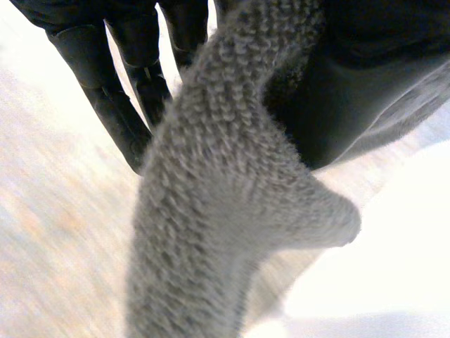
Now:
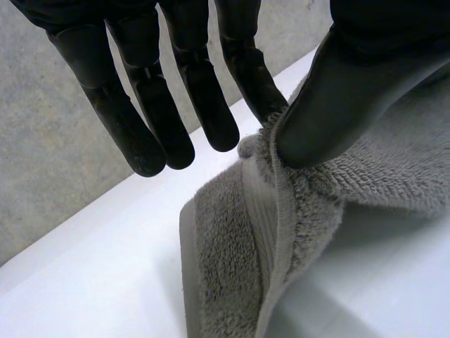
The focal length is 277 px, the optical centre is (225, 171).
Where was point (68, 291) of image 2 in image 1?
out of view
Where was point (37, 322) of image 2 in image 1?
out of view
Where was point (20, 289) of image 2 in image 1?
out of view
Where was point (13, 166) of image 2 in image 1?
out of view
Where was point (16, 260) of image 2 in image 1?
out of view
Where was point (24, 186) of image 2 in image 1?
out of view
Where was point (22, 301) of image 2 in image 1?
out of view
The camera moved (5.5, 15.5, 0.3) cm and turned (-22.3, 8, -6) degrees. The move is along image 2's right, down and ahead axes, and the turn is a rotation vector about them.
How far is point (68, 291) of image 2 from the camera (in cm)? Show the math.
Match in image 1: out of view, so can't triangulate
Depth ≈ 35.5 cm
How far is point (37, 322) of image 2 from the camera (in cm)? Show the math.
Match in image 1: out of view, so can't triangulate
Depth ≈ 33.0 cm
